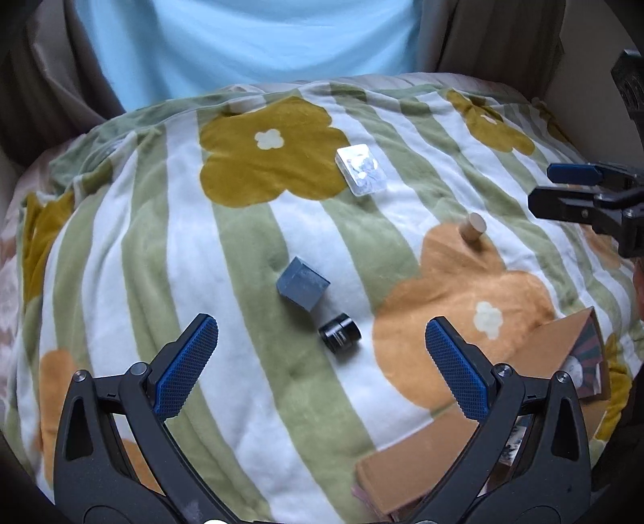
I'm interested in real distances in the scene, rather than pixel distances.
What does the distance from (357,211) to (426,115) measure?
363 millimetres

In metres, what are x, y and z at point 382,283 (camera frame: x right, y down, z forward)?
(0.070, 0.040, 0.285)

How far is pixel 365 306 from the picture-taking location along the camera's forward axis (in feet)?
0.881

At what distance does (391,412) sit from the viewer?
8.43 inches

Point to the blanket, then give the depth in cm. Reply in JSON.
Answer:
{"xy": [181, 250], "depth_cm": 27.5}

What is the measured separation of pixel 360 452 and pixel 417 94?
739 millimetres

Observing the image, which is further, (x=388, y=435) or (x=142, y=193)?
(x=142, y=193)

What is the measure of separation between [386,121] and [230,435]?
1.875 feet

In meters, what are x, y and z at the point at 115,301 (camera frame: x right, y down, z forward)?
(-0.269, 0.066, 0.233)

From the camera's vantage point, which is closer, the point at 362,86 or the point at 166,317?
the point at 166,317

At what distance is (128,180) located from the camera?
1.024 ft

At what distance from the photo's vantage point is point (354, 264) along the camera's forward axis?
29.6 cm

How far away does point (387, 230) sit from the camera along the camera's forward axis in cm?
32.6

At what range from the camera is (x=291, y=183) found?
1.146 ft

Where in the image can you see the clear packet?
(359, 169)

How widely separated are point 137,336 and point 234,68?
712mm

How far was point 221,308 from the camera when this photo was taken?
0.827ft

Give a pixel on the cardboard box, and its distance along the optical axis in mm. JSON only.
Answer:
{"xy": [471, 426], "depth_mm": 191}

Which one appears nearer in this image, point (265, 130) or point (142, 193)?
point (142, 193)

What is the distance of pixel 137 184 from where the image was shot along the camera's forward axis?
1.022 ft
